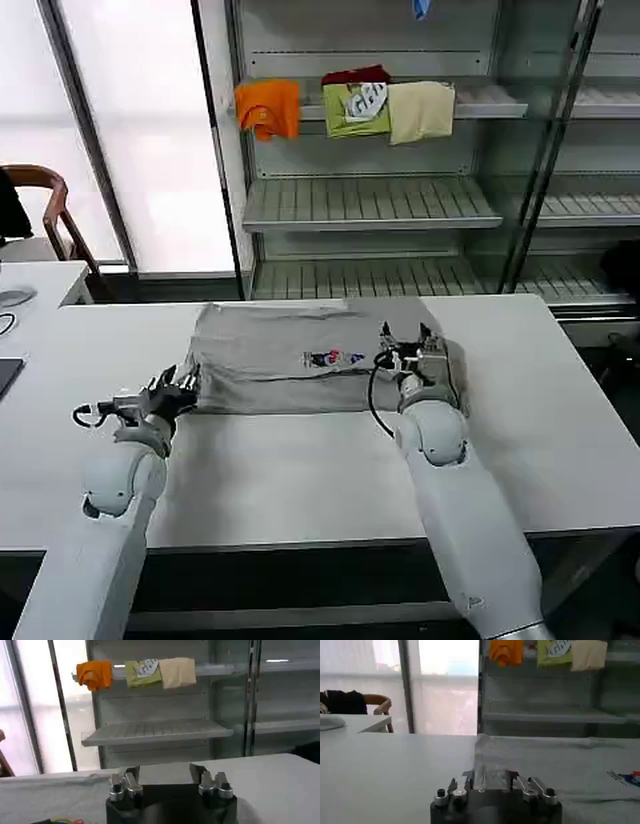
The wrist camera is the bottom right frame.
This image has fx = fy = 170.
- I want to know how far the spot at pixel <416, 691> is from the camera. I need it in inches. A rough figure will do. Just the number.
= 62
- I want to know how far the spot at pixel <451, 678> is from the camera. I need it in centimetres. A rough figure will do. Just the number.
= 151
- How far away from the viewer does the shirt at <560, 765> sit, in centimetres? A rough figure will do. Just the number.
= 34
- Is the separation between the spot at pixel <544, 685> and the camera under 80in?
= Yes
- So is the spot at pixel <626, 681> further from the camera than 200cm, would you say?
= No
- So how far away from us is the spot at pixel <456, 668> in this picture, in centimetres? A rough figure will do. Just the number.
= 148
